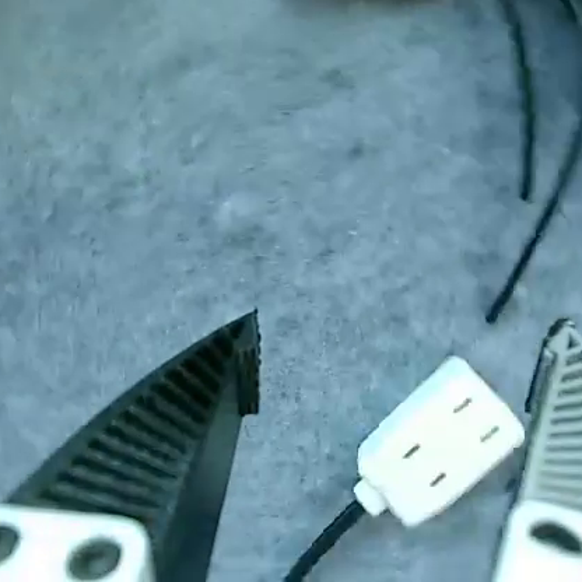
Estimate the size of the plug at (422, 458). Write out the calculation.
Actual size ≈ 5.6 cm
Edges: (367, 511), (492, 393)
Apparent size = √((492 − 367)² + (511 − 393)²) = 172 px
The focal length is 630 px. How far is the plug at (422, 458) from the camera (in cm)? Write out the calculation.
Distance = focal length × actual size ÷ apparent size = 630 × 5.6 ÷ 172 = 20.5 cm
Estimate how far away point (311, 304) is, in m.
0.220
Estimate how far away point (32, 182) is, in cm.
23.2
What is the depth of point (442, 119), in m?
0.210
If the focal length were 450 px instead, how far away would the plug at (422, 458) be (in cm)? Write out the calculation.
Distance = focal length × actual size ÷ apparent size = 450 × 5.6 ÷ 172 = 14.7 cm
